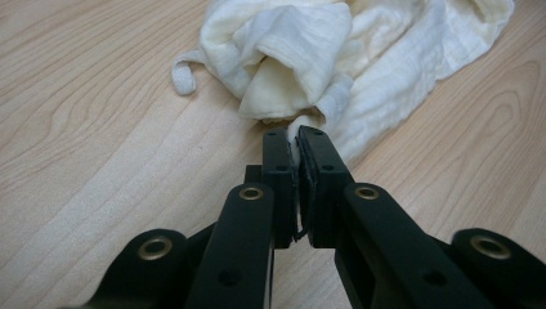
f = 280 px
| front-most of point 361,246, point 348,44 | point 361,246 |
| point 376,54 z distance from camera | 162 millimeters |
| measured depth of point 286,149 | 94 millimeters |
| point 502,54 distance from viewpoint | 190 millimeters |
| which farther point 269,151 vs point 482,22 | point 482,22 |
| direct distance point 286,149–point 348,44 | 91 millimeters |
